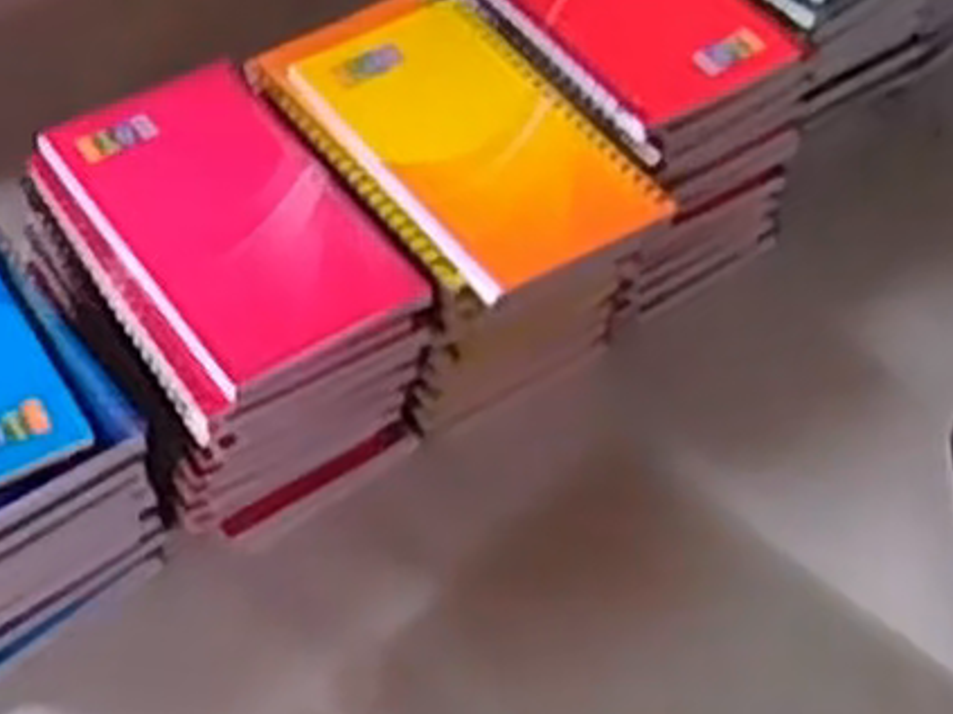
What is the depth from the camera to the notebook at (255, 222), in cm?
61.1
